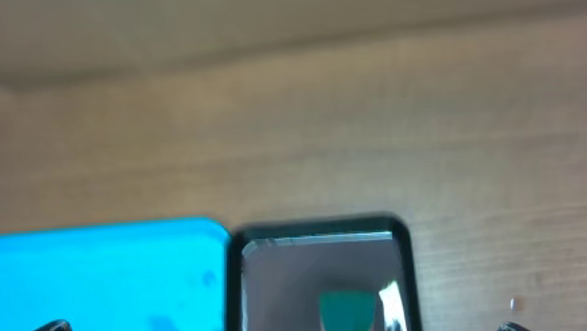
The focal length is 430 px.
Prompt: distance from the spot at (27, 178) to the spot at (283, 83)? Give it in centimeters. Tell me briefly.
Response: The distance of the spot at (27, 178) from the spot at (283, 83) is about 38.2 centimeters.

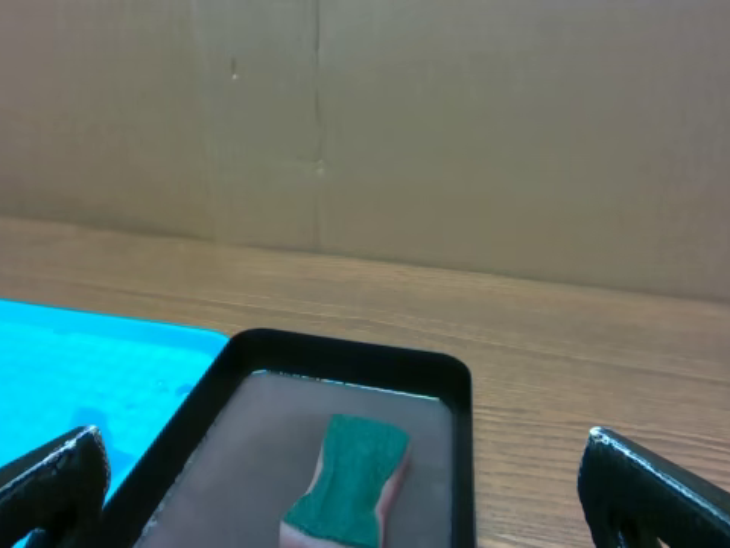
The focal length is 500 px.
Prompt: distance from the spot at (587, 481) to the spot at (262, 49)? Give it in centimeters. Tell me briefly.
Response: The distance of the spot at (587, 481) from the spot at (262, 49) is about 56.7 centimeters.

